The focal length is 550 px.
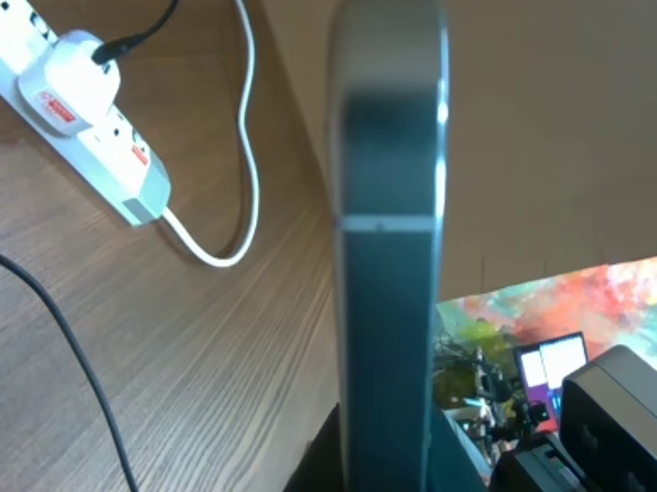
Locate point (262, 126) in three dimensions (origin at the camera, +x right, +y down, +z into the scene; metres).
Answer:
(-0.089, -0.165, 0.769)

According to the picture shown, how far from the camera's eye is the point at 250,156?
0.705 meters

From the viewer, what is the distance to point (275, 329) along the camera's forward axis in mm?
673

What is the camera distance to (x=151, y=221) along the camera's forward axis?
1.643 ft

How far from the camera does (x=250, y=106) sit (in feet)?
2.457

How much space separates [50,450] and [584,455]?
32.1 centimetres

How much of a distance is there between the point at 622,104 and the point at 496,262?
329 mm

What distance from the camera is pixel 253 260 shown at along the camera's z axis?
657 mm

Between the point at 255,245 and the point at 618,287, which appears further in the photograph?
the point at 618,287

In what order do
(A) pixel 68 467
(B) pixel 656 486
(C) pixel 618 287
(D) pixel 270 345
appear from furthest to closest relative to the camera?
1. (C) pixel 618 287
2. (D) pixel 270 345
3. (A) pixel 68 467
4. (B) pixel 656 486

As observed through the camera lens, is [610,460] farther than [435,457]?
Yes

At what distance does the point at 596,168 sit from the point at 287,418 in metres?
0.614

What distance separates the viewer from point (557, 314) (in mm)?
2493

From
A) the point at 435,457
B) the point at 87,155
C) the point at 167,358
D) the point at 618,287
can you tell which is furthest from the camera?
the point at 618,287

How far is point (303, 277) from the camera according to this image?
77.9 cm

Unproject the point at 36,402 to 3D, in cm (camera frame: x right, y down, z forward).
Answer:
(-17.7, 9.6, 35.9)

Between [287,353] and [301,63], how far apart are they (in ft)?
1.556

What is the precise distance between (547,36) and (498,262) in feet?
1.249

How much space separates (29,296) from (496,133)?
0.702 metres

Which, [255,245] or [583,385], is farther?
[255,245]

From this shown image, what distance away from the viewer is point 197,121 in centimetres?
61.3

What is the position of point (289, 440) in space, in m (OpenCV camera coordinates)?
(-0.043, 0.222, 0.641)

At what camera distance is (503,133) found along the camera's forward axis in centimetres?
85.6
